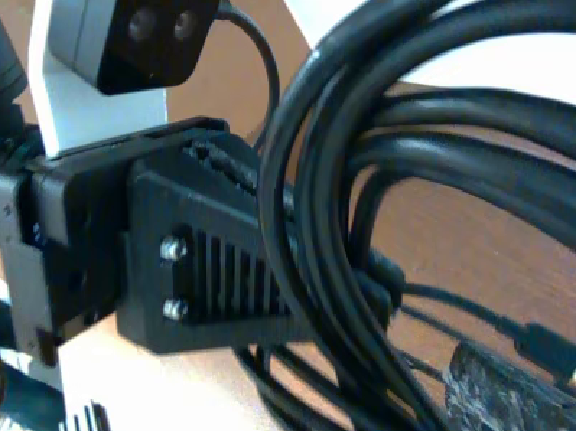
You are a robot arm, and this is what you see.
foreground pick, the spot at pixel x=145, y=361 vs the spot at pixel x=397, y=276 = spot at pixel x=397, y=276
foreground pick, the spot at pixel x=169, y=178 vs the spot at pixel x=231, y=110 = spot at pixel x=169, y=178
foreground pick, the spot at pixel x=276, y=22 vs the spot at pixel x=337, y=85 = spot at pixel x=337, y=85
estimated depth of the spot at pixel x=266, y=345 (mm) = 138
d(the spot at pixel x=169, y=178, the spot at pixel x=337, y=85) (mm) = 58
